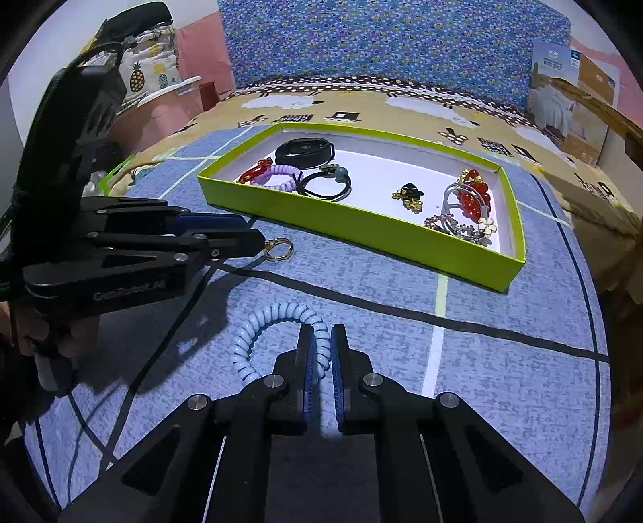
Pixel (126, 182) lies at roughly 55.2 cm from the camera.
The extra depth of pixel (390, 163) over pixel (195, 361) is 12.3 cm.
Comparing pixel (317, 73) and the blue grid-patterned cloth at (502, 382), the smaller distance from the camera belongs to the blue grid-patterned cloth at (502, 382).
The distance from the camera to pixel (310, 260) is 16.6 cm.
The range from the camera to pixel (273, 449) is 9.4 cm.
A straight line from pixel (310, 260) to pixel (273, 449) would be 11.8 cm long.
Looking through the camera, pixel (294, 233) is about 18.4 cm away.
